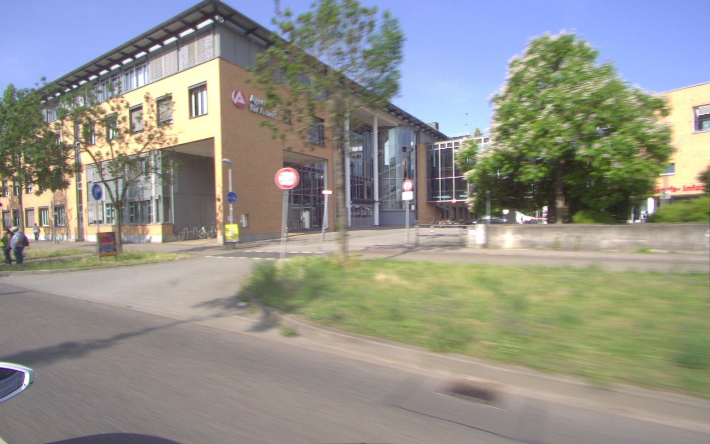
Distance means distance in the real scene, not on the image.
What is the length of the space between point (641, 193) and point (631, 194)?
0.47 meters

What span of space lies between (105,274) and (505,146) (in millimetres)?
16272

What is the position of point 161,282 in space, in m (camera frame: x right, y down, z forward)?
(-5.29, 1.39, 9.88)

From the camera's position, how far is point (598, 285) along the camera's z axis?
6.95 m

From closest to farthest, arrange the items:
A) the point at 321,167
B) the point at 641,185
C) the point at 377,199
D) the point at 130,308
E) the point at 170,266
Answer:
1. the point at 130,308
2. the point at 170,266
3. the point at 641,185
4. the point at 321,167
5. the point at 377,199

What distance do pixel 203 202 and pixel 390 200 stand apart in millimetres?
24160

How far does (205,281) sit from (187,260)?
5.47 metres

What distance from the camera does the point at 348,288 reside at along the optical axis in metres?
7.37

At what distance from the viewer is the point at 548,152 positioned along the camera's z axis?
1484 centimetres

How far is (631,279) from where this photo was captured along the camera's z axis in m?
7.17

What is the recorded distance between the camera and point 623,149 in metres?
12.7

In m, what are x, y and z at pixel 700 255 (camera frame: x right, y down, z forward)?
(10.27, 0.78, 10.82)

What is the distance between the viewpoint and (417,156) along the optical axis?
165 ft

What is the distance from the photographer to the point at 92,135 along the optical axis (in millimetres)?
14964

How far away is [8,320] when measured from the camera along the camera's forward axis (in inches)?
243

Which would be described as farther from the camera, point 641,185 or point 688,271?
point 641,185

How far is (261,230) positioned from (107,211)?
15455 millimetres

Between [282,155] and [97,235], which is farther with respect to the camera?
[97,235]

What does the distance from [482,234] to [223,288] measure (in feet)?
31.6

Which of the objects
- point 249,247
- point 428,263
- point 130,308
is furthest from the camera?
point 249,247

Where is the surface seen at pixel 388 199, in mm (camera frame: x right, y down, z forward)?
(4391, -3792, 48672)

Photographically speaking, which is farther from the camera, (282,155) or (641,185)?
(282,155)

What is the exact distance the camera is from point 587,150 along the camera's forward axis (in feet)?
44.4
